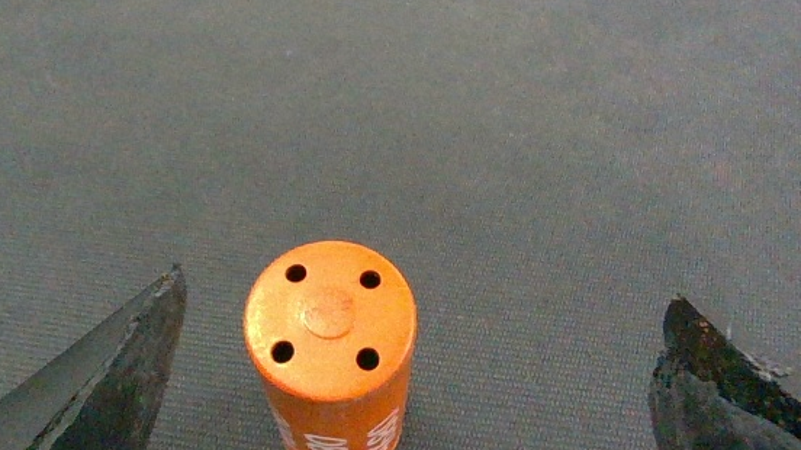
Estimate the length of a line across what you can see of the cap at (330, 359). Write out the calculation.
Real size ≈ 3.9 cm
Opposite edges: (251, 359), (411, 359)
Apparent size = 411 - 251 = 160 px
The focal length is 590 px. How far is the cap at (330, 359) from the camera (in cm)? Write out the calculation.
Distance from the camera = focal length × real size / apparent size = 590 × 3.9 / 160 = 14.4 cm
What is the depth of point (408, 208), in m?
0.276
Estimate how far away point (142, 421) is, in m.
0.088
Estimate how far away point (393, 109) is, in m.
0.327
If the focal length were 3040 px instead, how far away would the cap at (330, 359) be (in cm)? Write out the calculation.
Distance from the camera = focal length × real size / apparent size = 3040 × 3.9 / 160 = 74.1 cm
